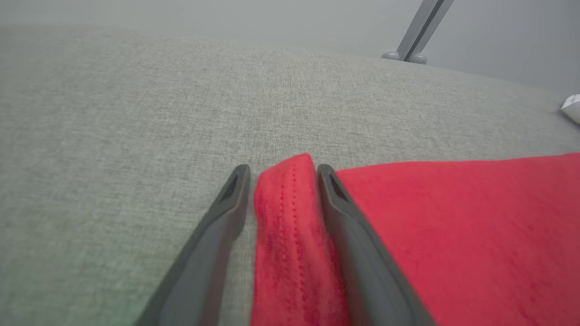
Operator: Which of the point at (320, 17) and the point at (464, 284) is at the greater distance from the camera?
Robot: Farther: the point at (320, 17)
Operator: Which of the point at (387, 254) and the point at (328, 63) is at the greater distance from the camera?
Robot: Farther: the point at (328, 63)
Operator: Which of the point at (350, 216) and the point at (340, 44) is at the greater distance from the camera?
Robot: Farther: the point at (340, 44)
Operator: Could you work out the distance between the point at (350, 216) and the point at (336, 290)?
Robot: Looks like 25 millimeters.
Operator: What's the length of the vector from the point at (464, 284) to the point at (328, 63)?
Robot: Looks like 161 millimeters.
Operator: Not the pixel distance, the real one: how far is the point at (340, 44) from the point at (387, 254)?
Robot: Estimated: 476 millimeters.
Operator: Distance of the point at (336, 290) from the lens?
Robot: I'd say 73 millimeters.
